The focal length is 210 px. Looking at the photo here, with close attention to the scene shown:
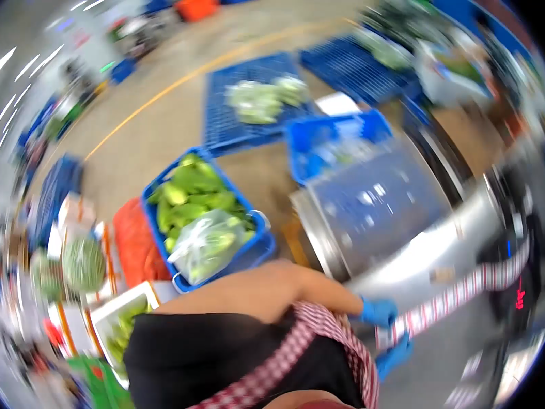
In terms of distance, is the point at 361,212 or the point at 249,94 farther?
the point at 249,94

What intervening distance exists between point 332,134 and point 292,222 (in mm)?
712

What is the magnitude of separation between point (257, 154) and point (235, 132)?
25.6 cm

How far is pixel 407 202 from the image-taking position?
769mm

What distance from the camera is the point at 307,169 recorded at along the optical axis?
58.26 inches

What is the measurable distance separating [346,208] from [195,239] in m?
0.589

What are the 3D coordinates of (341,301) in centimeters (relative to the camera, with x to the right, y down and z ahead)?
(13.3, 18.2, 35.0)

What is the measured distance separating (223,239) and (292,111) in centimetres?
126.9

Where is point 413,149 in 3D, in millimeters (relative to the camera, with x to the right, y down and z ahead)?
(695, -262, 830)

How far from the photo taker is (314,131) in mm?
1466

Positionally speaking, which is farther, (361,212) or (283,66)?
(283,66)

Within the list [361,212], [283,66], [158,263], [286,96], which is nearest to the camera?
[361,212]

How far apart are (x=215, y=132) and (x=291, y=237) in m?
1.089

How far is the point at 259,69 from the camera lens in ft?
5.947

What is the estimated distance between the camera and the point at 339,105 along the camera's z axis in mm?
1515

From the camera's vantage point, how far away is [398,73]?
1410mm

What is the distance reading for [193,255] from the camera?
687 mm

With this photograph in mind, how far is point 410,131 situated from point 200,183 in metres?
1.418

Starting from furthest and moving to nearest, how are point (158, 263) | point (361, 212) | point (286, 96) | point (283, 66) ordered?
point (283, 66), point (286, 96), point (158, 263), point (361, 212)

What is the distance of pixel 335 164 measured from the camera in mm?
1303

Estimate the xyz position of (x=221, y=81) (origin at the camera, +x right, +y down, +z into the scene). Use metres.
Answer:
(-0.506, -1.282, 1.868)

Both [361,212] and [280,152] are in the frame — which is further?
[280,152]

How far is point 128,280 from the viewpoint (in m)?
1.147
